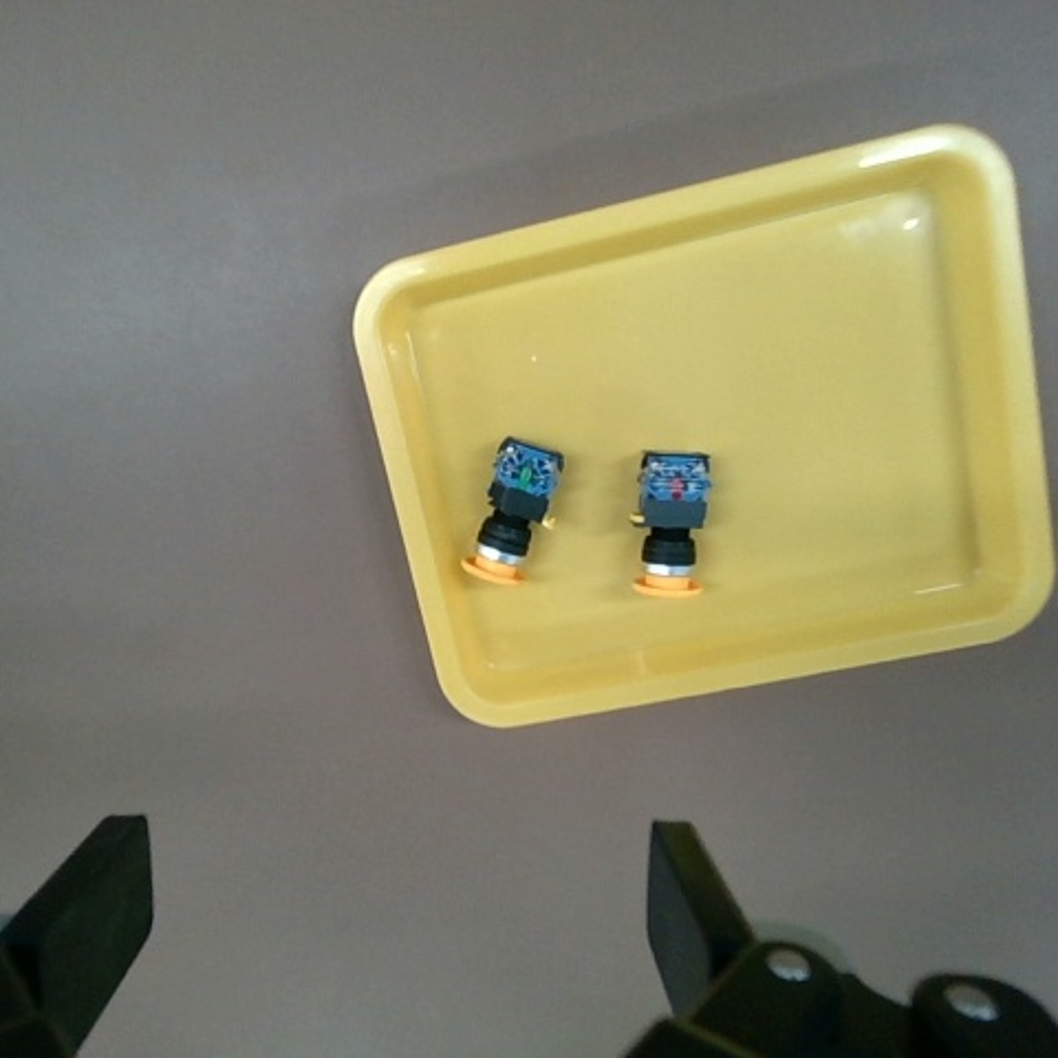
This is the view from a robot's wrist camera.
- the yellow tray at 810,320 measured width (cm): 33.0
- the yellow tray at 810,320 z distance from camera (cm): 45.4
